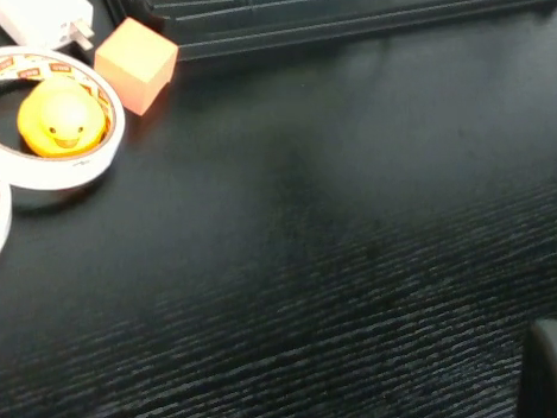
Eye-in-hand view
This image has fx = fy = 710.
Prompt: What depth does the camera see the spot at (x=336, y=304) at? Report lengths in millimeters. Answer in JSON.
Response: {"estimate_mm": 438}

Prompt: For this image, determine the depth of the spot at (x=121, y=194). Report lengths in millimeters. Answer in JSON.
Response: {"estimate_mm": 439}

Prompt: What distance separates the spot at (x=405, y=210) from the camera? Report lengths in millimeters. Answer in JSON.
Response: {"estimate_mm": 486}

